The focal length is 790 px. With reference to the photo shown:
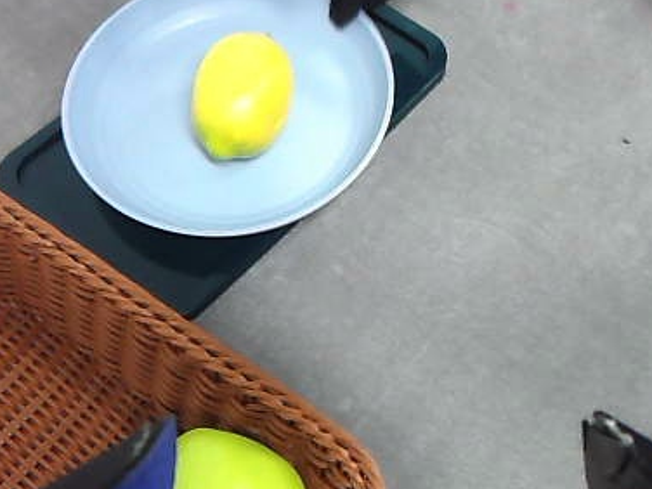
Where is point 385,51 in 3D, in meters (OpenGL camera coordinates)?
(0.039, 0.125, -0.513)

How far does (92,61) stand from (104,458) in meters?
0.45

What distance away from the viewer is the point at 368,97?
50.7cm

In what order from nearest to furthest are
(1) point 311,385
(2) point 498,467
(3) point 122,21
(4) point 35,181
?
(2) point 498,467 < (1) point 311,385 < (4) point 35,181 < (3) point 122,21

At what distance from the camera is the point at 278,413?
1.174 feet

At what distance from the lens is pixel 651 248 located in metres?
0.45

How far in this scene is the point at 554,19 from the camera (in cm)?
54.8

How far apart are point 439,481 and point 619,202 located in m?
0.21

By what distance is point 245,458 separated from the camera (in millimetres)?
330

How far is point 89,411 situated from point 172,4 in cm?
28.1

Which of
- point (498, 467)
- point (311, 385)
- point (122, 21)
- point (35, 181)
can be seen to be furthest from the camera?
point (122, 21)

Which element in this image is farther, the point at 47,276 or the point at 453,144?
the point at 453,144

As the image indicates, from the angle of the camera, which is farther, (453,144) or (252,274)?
(453,144)

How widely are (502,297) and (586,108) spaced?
15.2 centimetres

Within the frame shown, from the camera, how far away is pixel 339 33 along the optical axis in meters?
0.53

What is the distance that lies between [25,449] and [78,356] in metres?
0.05

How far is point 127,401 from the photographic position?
41.9cm

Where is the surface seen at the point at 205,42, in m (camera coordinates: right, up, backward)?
(-0.080, 0.136, -0.546)

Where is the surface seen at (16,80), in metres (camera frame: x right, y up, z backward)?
(-0.205, 0.108, -0.549)

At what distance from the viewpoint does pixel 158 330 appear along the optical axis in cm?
38.1

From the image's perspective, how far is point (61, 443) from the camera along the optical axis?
41.3 centimetres

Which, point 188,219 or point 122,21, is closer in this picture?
point 188,219

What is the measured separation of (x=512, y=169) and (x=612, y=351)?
131mm
